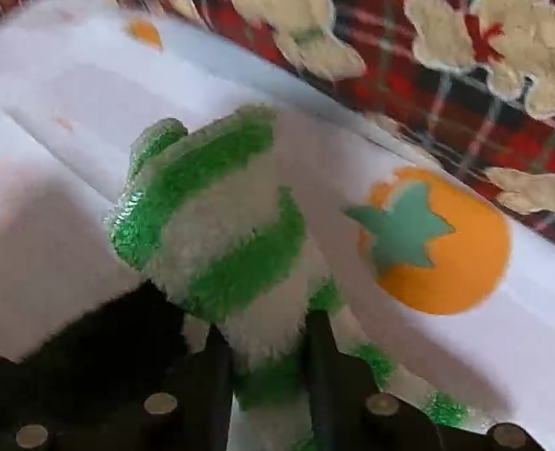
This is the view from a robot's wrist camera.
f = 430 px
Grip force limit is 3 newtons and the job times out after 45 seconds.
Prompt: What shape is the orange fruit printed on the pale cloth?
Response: The printed fruit is roughly round, with a pointed, star-like leaf.

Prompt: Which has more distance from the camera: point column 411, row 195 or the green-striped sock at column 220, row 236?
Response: point column 411, row 195

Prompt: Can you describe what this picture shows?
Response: A dark gripper is at a fuzzy green-and-white striped fabric item, above a pale cloth with an orange fruit print and beside a red plaid fabric with bears on it.

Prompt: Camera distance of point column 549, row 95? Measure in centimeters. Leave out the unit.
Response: 14.4

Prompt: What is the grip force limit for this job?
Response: The grip force limit is 3 newtons.

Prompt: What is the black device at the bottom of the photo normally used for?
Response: Gripping and picking things up

